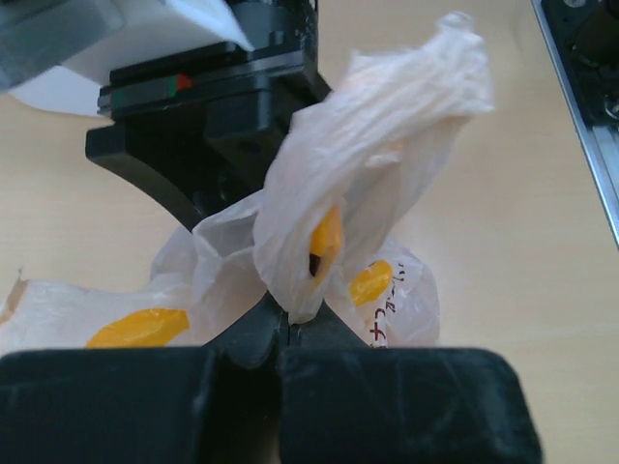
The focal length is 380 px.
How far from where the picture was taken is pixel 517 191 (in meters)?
0.389

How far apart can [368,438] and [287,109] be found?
10.1 centimetres

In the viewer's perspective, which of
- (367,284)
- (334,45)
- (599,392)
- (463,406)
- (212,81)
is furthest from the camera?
(334,45)

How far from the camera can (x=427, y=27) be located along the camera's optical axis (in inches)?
18.08

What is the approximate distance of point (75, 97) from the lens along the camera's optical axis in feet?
1.133

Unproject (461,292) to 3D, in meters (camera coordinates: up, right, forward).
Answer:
(-0.051, 0.139, 0.350)

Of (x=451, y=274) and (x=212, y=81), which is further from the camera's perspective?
(x=451, y=274)

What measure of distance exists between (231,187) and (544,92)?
434 millimetres

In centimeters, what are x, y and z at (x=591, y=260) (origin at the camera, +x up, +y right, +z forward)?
(-2.3, 27.4, 36.8)

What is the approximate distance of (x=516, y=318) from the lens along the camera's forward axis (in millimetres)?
345

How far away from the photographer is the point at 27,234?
34.1cm

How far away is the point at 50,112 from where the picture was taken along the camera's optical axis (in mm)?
385

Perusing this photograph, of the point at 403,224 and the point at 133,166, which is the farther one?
the point at 403,224

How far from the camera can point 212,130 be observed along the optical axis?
11.0 centimetres

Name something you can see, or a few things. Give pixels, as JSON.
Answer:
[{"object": "bunched handle", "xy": [372, 155]}]

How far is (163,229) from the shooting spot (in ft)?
1.153

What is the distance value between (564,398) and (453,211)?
190 millimetres

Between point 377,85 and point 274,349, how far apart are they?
0.229 ft
